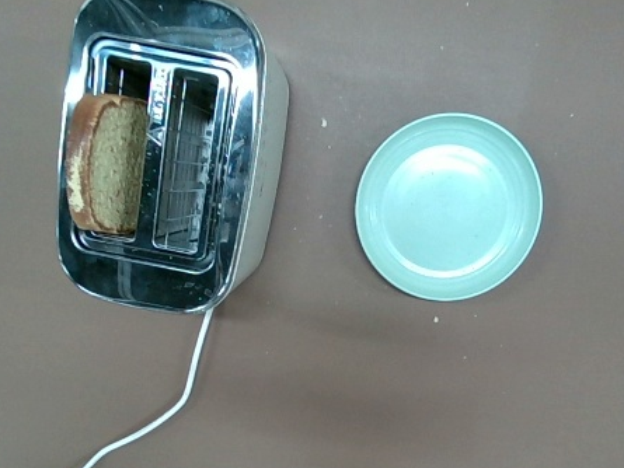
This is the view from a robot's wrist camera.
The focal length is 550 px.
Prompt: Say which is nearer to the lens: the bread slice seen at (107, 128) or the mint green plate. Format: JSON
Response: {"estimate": "bread slice"}

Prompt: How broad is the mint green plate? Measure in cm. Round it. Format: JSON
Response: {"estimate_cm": 20}

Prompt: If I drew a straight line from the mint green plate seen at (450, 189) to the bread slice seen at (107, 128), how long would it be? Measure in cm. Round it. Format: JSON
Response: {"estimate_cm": 35}

